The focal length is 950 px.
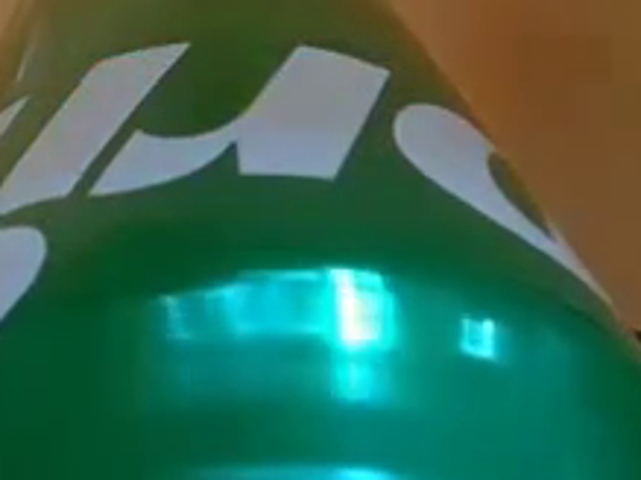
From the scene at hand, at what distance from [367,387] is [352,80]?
0.112ft

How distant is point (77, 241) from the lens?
0.061 m

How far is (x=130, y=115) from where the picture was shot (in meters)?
0.074

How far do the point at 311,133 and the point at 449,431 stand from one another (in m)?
0.025

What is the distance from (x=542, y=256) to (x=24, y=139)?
0.138ft

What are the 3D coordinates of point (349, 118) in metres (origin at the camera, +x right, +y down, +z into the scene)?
(0.002, -0.010, 0.075)

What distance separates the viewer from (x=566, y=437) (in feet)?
0.205

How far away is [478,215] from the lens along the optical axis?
71 mm

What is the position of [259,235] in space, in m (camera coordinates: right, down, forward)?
(-0.004, 0.000, 0.061)

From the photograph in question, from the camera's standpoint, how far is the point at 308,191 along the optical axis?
0.214 feet

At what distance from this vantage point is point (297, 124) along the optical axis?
0.073 meters

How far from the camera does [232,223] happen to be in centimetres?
6.1

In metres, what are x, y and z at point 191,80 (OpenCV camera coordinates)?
(-0.011, -0.013, 0.079)

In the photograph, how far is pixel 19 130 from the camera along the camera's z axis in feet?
0.266

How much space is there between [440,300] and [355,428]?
0.034 feet

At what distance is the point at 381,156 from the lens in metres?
0.072

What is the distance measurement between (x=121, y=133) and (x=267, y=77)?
0.015m

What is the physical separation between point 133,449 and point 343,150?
2.8 centimetres
